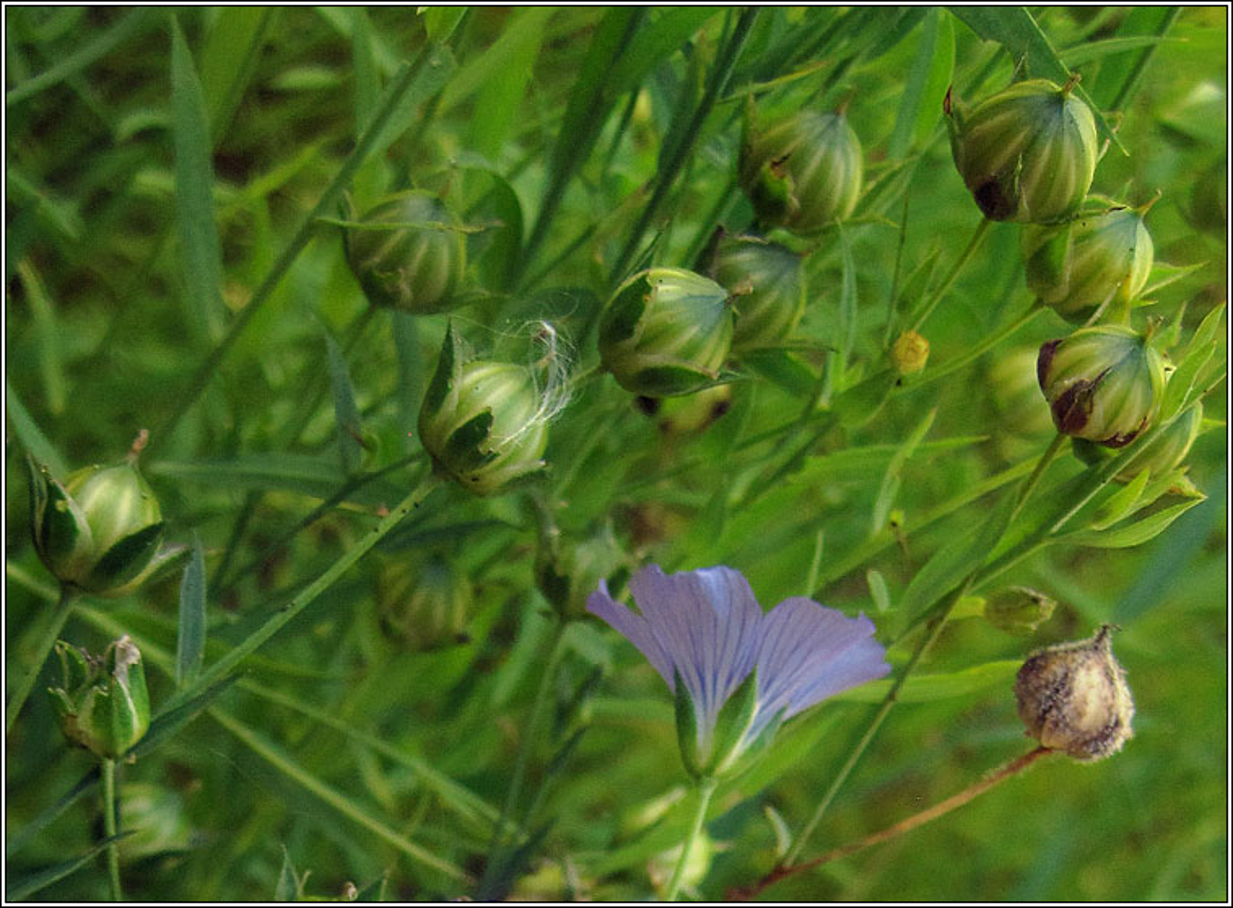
Between the ripening seed capsule at pixel column 483, row 420 and the narrow green leaf at pixel column 194, row 192, which is further from where the shot was taken?
narrow green leaf
how far is the ripening seed capsule at pixel column 483, row 420 from the thin green stem at pixel column 914, row 658 in real life
(Unit: centimeters) Number only.
3.2
What's the depth to the brown tipped capsule at pixel column 1076, row 698? (Unit: centimeters) Number only.
12.2
How much distance lies between the brown tipped capsule at pixel column 1076, row 698 and the narrow green leaf at pixel column 194, row 192, point to point? (Unit: centimeters) Number only.
6.7
